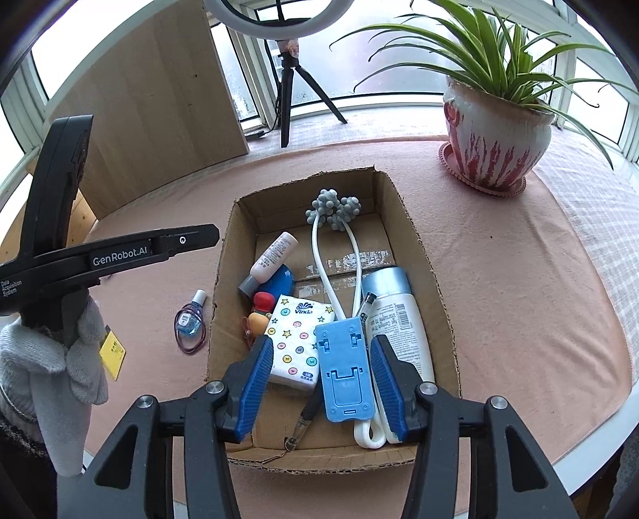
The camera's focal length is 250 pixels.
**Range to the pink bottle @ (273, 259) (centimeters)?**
approximately 22.8 cm

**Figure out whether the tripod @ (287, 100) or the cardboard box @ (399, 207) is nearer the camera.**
the cardboard box

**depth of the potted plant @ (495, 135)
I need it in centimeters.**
approximately 19.0 cm

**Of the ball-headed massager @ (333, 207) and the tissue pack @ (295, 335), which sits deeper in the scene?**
the ball-headed massager

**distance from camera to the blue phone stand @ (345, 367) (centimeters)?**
approximately 16.8 cm

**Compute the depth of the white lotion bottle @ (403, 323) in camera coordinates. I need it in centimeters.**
approximately 17.6 cm

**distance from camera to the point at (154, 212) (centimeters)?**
approximately 41.7 cm

